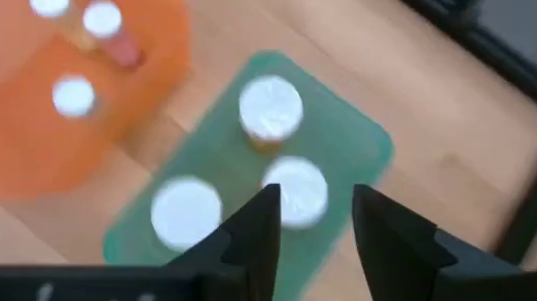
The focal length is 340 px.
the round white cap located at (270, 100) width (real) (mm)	47
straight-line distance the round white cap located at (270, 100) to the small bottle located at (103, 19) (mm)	135
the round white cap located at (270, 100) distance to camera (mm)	246
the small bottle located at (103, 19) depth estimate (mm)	243
